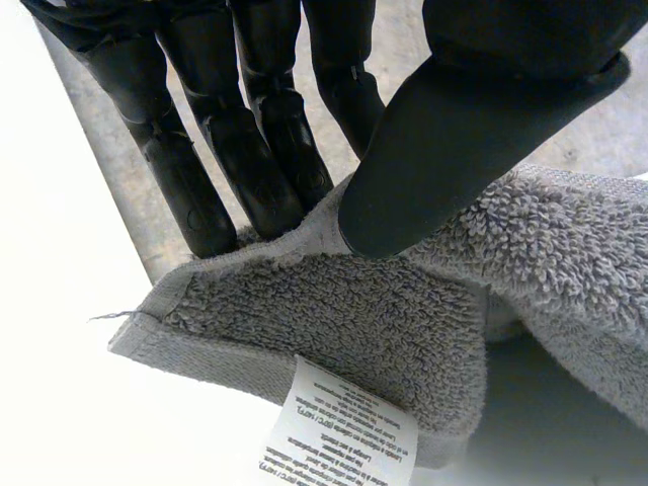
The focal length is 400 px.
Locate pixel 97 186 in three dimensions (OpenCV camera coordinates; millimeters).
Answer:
(-367, -96, 638)

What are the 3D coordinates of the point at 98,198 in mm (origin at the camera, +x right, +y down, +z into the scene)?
(-361, -76, 631)

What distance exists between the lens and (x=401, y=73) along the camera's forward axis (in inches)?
25.89

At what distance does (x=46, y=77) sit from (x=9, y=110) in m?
0.073

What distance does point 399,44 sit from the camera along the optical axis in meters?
0.646

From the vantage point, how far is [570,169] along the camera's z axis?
0.712 meters

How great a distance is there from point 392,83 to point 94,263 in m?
0.547

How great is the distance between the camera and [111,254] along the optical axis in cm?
61.1

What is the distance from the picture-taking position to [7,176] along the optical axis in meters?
0.576

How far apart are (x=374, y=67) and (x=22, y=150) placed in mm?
558

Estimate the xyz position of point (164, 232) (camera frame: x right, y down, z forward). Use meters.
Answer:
(-0.280, -0.024, 0.692)

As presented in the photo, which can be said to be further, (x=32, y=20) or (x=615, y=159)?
(x=615, y=159)

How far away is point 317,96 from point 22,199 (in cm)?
47.5

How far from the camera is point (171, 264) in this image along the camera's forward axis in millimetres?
705

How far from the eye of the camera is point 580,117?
0.691 metres

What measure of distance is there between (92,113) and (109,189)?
123 millimetres

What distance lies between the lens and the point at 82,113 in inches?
24.96

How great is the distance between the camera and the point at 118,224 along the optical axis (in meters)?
0.644

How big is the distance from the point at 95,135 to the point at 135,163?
7.4 centimetres
